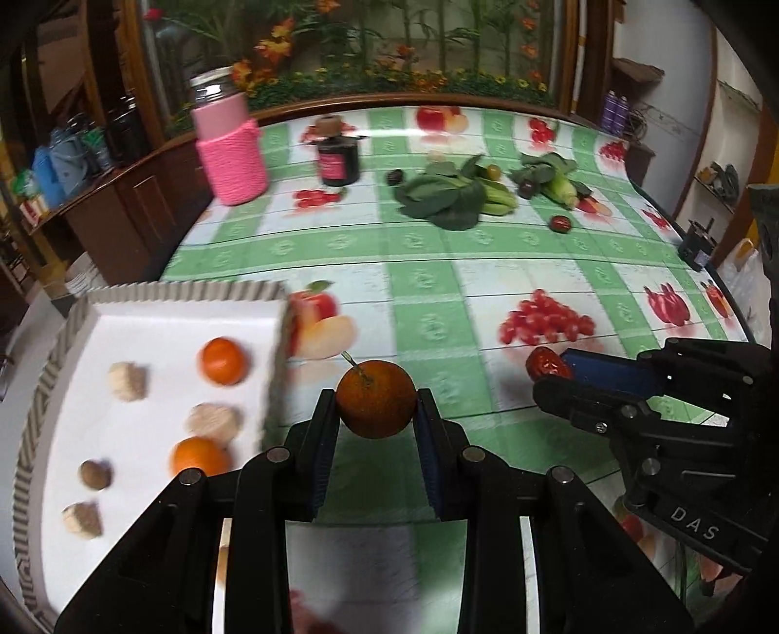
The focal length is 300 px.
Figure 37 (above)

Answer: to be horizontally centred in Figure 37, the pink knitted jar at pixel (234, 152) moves right.
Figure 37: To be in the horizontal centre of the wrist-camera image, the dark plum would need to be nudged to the left.
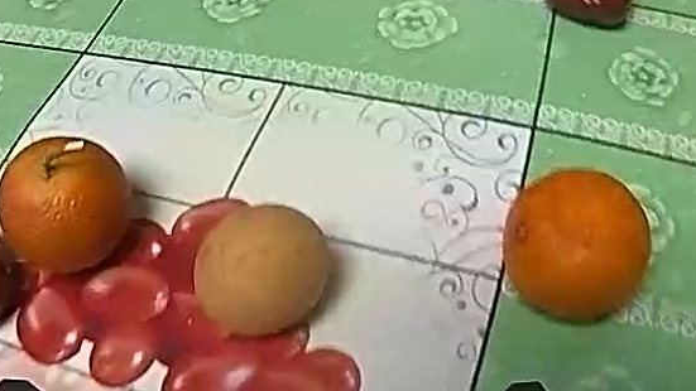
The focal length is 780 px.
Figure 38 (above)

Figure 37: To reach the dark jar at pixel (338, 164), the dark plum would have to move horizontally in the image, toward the left.
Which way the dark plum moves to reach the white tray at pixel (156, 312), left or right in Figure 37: left.
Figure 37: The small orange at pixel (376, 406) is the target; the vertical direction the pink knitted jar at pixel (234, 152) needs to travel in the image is down.
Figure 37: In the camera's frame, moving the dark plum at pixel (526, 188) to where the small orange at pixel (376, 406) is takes 19.3 cm to the left, 19.8 cm down and 22.2 cm back.
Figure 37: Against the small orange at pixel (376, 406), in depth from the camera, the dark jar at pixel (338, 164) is farther.
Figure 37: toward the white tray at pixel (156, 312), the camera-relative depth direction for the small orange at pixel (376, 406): farther
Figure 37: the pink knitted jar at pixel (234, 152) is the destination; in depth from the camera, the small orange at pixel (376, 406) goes farther
